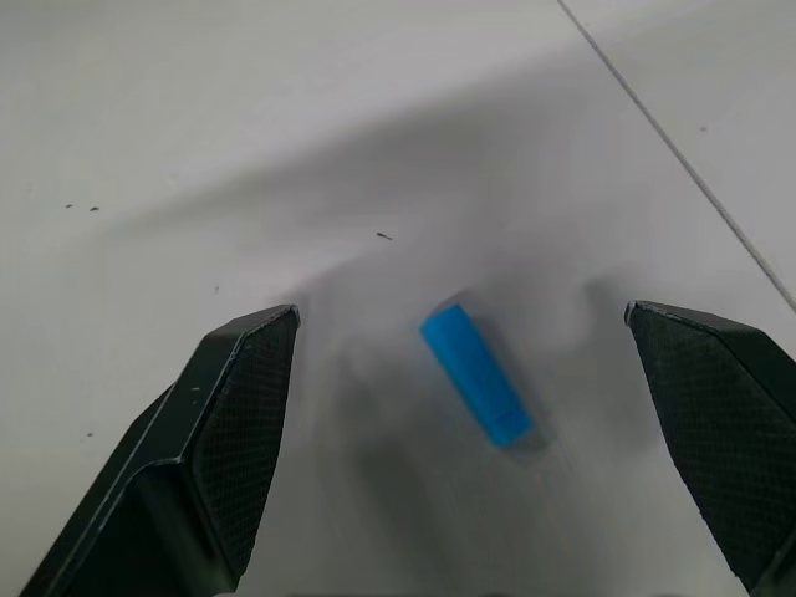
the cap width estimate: 1 centimetre
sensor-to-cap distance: 11 centimetres
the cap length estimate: 3 centimetres
